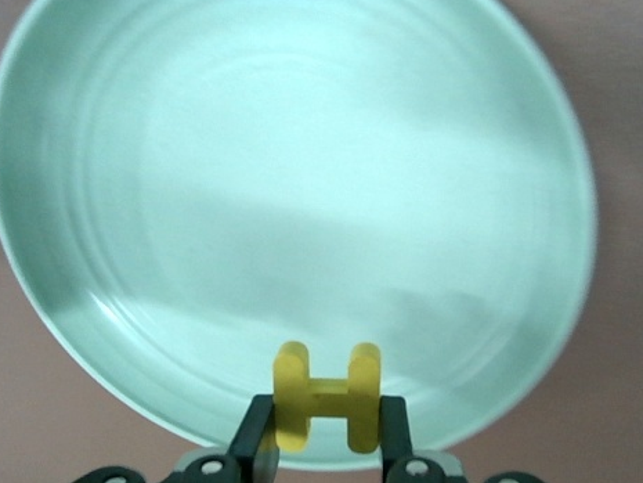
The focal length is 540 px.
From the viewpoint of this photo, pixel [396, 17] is 15.7 cm away.
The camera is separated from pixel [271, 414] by 15.1 cm.
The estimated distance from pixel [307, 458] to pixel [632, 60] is 18.7 cm.
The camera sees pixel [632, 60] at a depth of 15.6 cm.
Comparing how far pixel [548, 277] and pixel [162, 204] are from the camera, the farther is pixel [162, 204].
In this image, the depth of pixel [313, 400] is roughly 14.7 cm.
